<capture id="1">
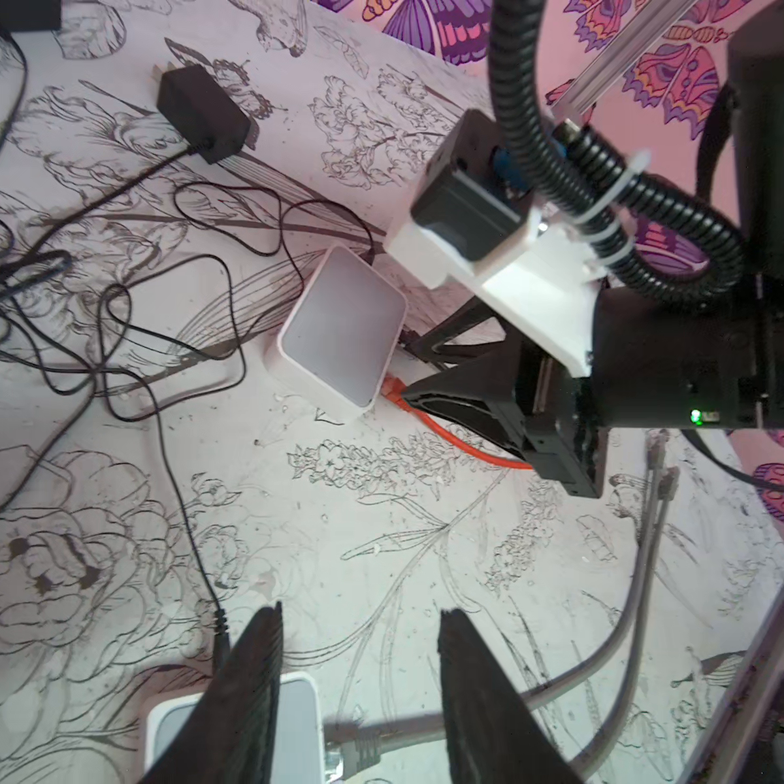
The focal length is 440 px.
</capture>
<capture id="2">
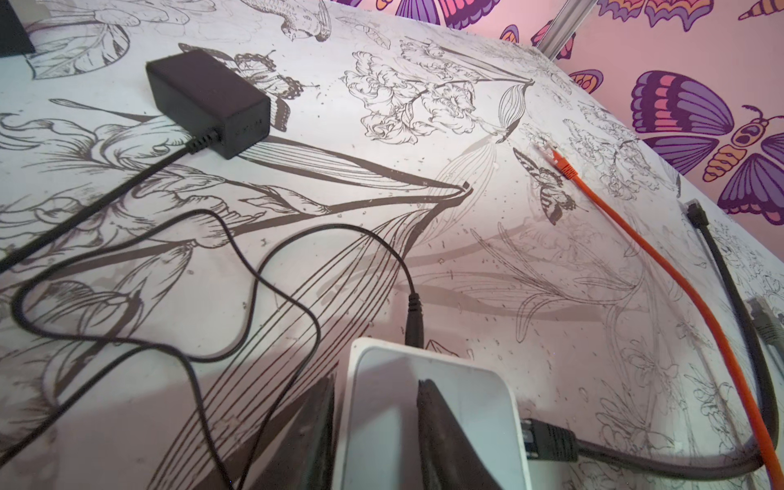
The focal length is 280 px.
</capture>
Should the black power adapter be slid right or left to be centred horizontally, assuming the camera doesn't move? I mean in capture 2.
right
